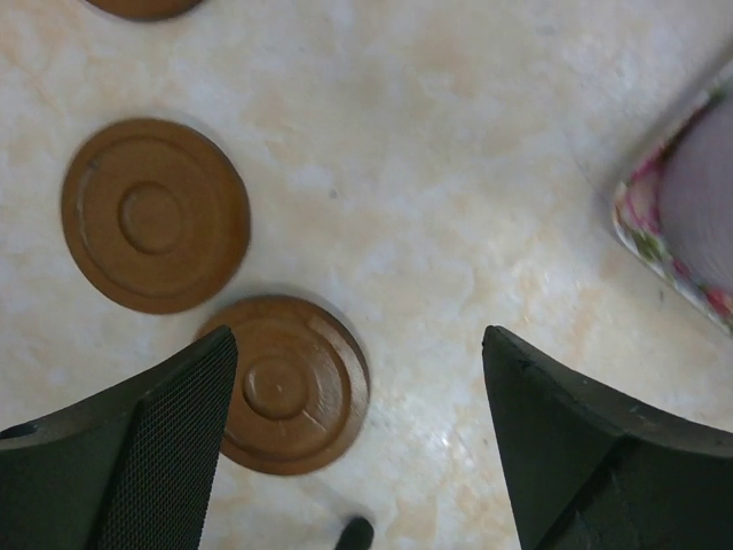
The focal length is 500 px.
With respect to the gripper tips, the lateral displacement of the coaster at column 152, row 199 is 11.5 cm to the left.
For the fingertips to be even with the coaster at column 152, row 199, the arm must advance 12.7 cm.
